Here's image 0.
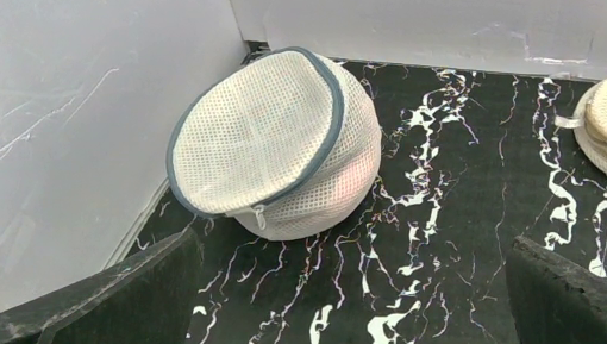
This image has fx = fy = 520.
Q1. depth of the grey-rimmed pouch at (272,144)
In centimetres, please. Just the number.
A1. 42.7

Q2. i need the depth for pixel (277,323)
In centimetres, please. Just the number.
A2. 42.7

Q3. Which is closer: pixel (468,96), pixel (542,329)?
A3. pixel (542,329)

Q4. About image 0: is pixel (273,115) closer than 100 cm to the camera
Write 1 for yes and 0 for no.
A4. 1

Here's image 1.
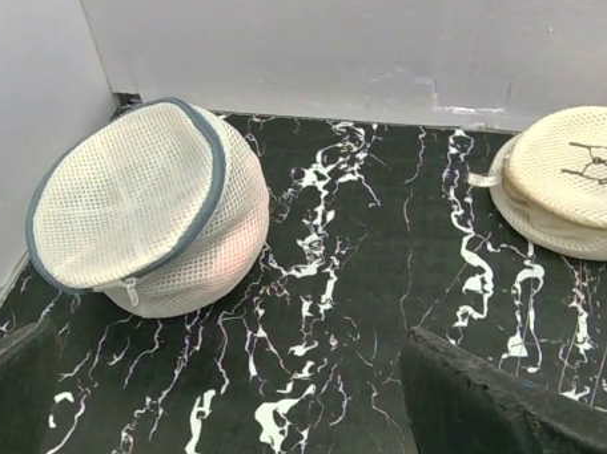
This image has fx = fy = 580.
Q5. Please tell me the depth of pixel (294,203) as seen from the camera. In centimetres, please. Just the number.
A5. 54.9

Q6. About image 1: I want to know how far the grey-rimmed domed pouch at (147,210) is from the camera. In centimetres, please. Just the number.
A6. 40.4

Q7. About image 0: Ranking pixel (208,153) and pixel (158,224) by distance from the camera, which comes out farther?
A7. pixel (158,224)

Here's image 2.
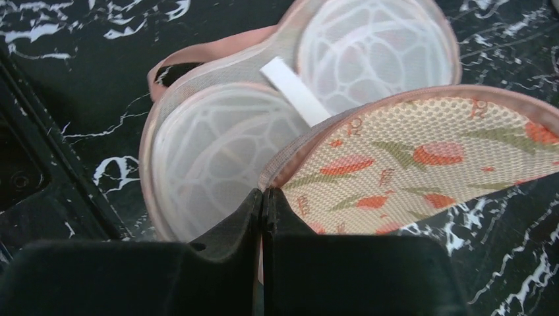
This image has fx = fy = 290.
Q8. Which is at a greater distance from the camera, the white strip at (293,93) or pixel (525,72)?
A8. pixel (525,72)

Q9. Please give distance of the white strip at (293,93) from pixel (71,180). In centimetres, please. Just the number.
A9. 19.2

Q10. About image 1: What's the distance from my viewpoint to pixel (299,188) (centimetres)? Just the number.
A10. 56.2

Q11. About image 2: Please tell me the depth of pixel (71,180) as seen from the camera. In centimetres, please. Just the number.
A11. 22.0

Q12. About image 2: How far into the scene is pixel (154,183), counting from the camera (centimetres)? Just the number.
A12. 23.0

